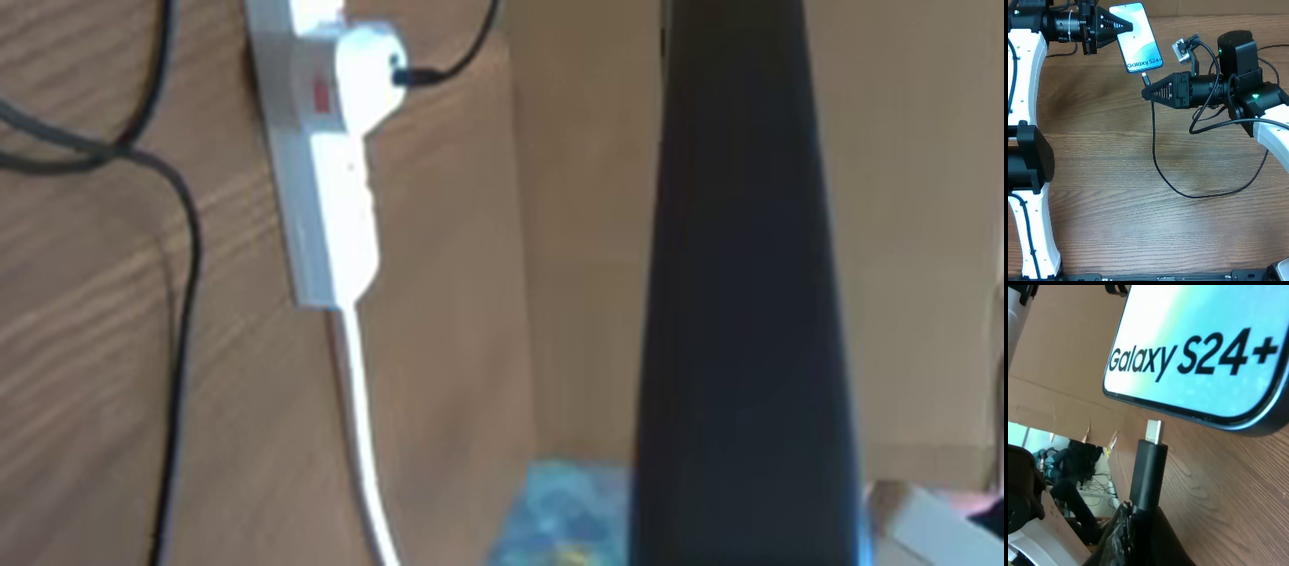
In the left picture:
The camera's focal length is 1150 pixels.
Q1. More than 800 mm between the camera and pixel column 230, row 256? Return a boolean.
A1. false

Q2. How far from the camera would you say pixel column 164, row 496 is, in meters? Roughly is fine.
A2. From where the picture was taken, pixel column 164, row 496 is about 0.55 m away.

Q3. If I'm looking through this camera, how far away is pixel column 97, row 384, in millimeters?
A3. The distance between the lens and pixel column 97, row 384 is 501 mm.

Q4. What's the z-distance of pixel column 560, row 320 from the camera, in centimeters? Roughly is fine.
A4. The estimated depth of pixel column 560, row 320 from the camera is 108 cm.

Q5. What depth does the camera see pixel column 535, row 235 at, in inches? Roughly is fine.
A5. The depth of pixel column 535, row 235 is 42 in.

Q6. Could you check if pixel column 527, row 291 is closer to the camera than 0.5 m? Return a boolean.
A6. false

